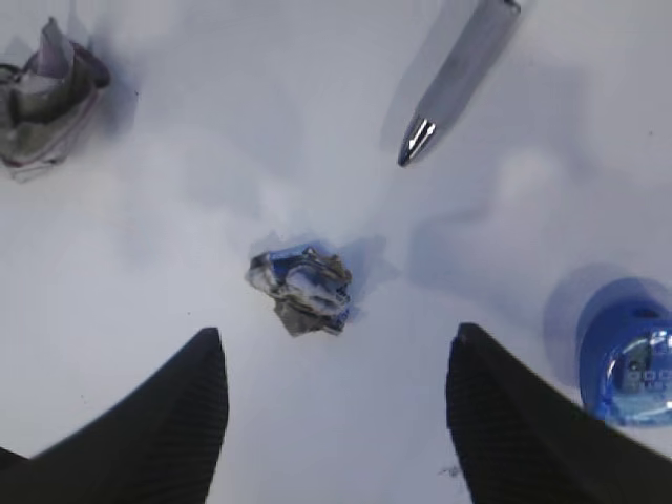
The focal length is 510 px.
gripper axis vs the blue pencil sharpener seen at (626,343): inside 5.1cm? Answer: Nope.
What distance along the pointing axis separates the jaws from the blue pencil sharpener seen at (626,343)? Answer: 3.1cm.
